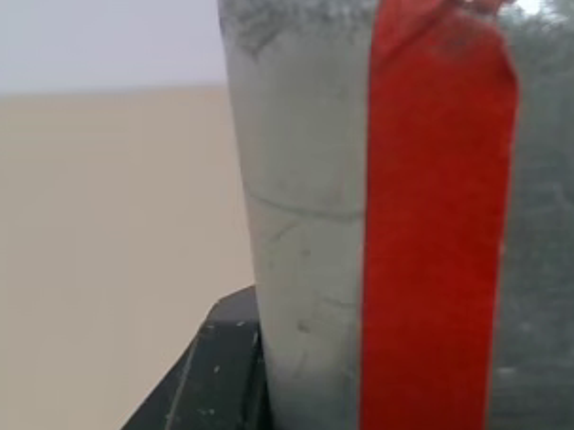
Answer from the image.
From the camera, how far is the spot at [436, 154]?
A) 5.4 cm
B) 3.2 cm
A) 5.4 cm
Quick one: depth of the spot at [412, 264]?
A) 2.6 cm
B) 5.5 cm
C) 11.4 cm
B) 5.5 cm
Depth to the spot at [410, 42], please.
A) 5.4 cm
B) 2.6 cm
A) 5.4 cm
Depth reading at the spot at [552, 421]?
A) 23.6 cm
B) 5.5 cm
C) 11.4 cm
B) 5.5 cm
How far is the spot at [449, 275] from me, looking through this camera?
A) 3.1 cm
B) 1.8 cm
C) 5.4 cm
C) 5.4 cm
